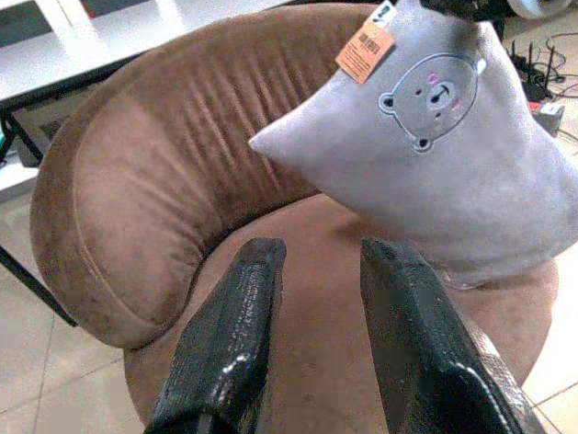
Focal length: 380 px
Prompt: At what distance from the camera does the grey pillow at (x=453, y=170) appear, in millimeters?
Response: 398 millimeters.

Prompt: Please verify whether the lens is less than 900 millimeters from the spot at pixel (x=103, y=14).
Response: Nope.

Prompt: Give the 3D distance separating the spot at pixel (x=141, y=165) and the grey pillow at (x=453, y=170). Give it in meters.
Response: 0.502 meters.

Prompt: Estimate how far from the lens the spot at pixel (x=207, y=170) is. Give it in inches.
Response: 28.6 inches.

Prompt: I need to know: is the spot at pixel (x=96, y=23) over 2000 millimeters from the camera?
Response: Nope.

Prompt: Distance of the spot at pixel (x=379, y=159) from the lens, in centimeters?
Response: 40.2 centimeters.

